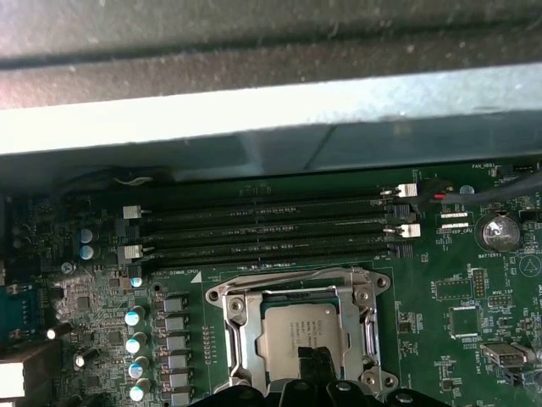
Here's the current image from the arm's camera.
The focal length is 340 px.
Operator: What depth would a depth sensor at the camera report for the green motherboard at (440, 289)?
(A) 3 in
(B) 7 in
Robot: B
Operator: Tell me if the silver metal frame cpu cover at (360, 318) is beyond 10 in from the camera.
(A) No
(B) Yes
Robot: A
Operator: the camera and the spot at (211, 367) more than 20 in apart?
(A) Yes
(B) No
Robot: B
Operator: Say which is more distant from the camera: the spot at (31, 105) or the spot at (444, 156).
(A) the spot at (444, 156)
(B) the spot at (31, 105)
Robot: A
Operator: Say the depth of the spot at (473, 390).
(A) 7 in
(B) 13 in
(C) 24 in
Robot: A
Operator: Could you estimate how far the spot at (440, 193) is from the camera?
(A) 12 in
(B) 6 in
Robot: B
